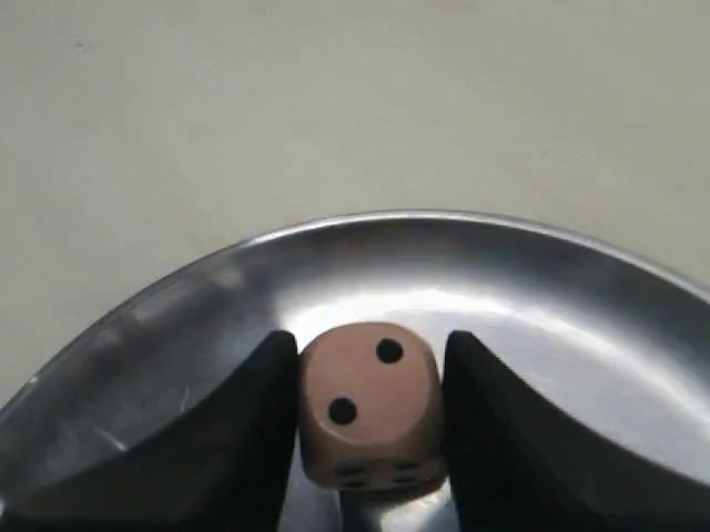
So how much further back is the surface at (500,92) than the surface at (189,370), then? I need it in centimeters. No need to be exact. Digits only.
5

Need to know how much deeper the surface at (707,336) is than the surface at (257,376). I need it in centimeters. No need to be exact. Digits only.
5

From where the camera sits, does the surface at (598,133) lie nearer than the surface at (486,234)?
Nope.

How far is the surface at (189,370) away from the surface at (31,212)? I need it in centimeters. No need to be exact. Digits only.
10

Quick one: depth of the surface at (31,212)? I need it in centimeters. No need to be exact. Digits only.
21

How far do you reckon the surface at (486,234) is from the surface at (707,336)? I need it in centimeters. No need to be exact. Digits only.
6

